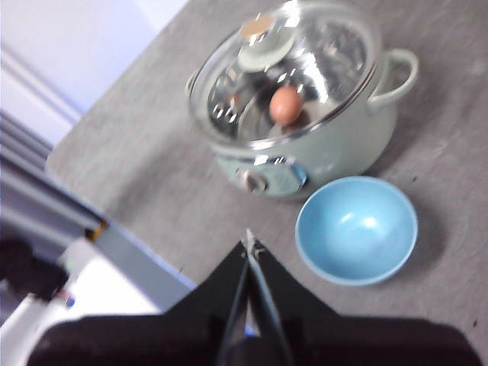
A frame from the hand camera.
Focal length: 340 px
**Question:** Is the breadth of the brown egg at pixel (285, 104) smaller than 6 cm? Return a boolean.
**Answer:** True

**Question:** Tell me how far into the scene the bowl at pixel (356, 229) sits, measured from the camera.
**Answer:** 40 cm

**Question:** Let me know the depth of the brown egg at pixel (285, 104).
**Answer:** 45 cm

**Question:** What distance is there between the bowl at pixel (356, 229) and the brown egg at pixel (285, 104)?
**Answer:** 18 cm

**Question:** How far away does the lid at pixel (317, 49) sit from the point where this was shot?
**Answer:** 45 cm

